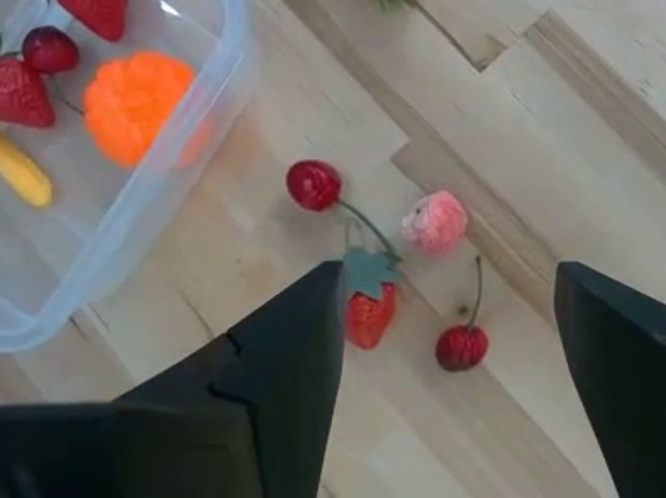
Question: If you push the tupperware toward the centre of the photo, on which side of it are you, right or left?
Answer: left

Question: If something struck the tupperware on its right as seen in the photo, would the tupperware move toward the middle or the edge of the frame?
Answer: the edge

